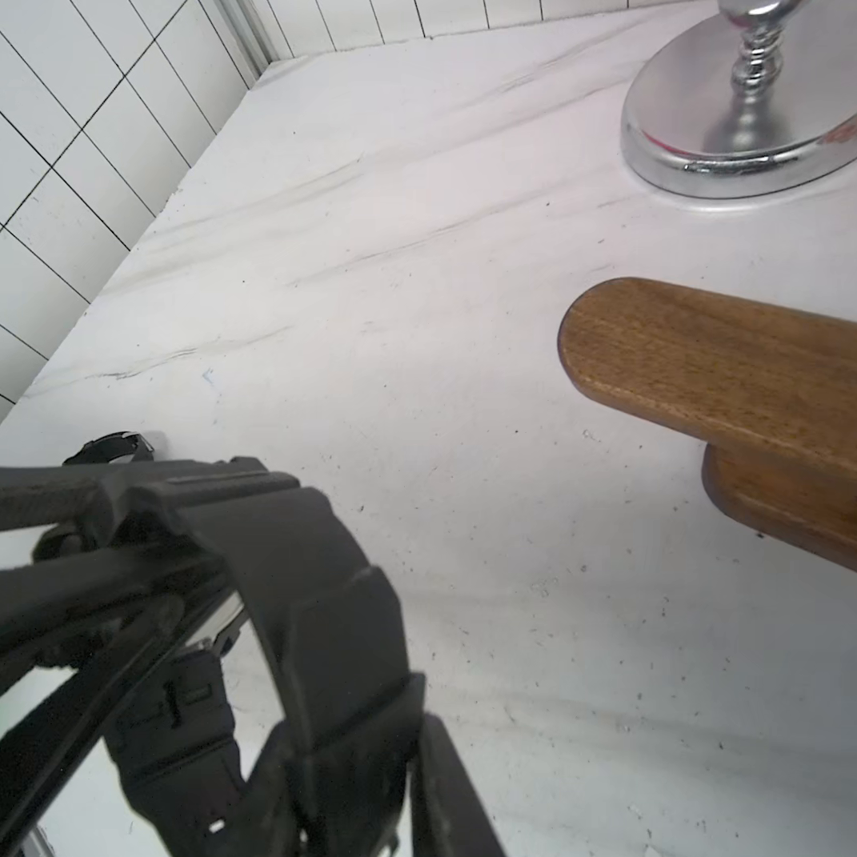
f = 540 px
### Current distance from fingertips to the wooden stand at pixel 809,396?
10.6 in

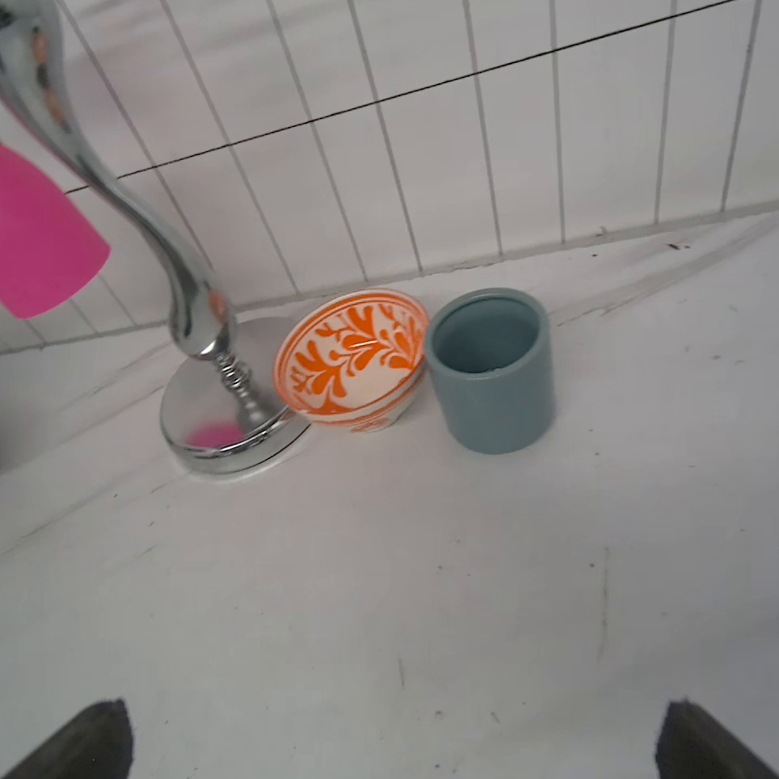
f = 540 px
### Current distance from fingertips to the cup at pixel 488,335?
11.2 in

